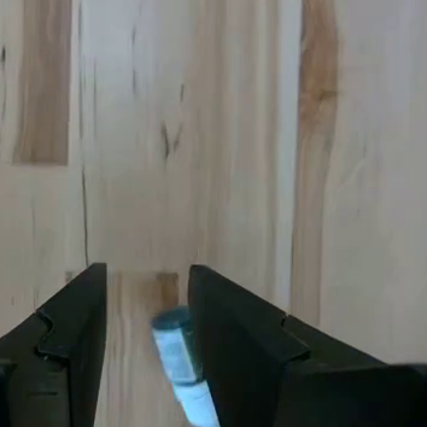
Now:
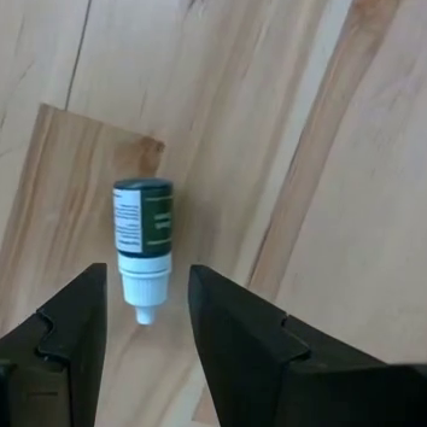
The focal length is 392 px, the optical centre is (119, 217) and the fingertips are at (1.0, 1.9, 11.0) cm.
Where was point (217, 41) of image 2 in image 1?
[197, 177]
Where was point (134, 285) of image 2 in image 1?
[192, 408]
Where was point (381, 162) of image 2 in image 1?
[370, 233]
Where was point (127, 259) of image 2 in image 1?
[182, 389]
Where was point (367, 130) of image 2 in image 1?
[347, 212]
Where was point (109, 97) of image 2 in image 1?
[120, 249]
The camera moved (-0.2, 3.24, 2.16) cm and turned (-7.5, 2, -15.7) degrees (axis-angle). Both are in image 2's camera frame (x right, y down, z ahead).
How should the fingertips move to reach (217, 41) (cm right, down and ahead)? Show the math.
In image 1: (197, 177)
Lens distortion: small
Corrected for the turn = (197, 177) rotated by (7.5, -2, 15.7) degrees = (199, 147)
Parallax in y = 147 - 41 = 106 px
Pixels from centre = 147 - 217 = -70 px
Depth = (focal length * move down - pixels from centre * move ahead) / parallax = (392 * 3.24 - (-70) * 2.16) / 106 = (1270.08 - (-151.2)) / 106 = 1421.28 / 106 = 13.4 cm
Right of the camera = (x - centre x) * depth / focal length = (217 - 119) * 13.4 / 392 = 3.4 cm
Down from the camera = (y - centre y) * depth / focal length = (41 - 217) * 13.4 / 392 = -6.0 cm
Offset = (right, down, depth) - fingertips = (3.4, -6.0, 13.4) - (1.0, 1.9, 11.0) = (2.4, -7.9, 2.4) cm
Would the fingertips close on that exact spot? no
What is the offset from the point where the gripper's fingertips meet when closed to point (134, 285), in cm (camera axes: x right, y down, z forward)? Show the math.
In image 1: (192, 408)
Lens distortion: small
Corrected for the turn = (192, 408) rotated by (7.5, -2, 15.7) degrees = (130, 358)
Parallax in y = 358 - 285 = 73 px
Pixels from centre = 358 - 217 = 141 px
Depth = (focal length * move down - pixels from centre * move ahead) / parallax = (392 * 3.24 - 141 * 2.16) / 73 = (1270.08 - 304.56) / 73 = 965.52 / 73 = 13.2 cm
Right of the camera = (x - centre x) * depth / focal length = (134 - 119) * 13.2 / 392 = 0.5 cm
Down from the camera = (y - centre y) * depth / focal length = (285 - 217) * 13.2 / 392 = 2.3 cm
Offset = (right, down, depth) - fingertips = (0.5, 2.3, 13.2) - (1.0, 1.9, 11.0) = (-0.5, 0.4, 2.2) cm
Would the fingertips close on that exact spot? no
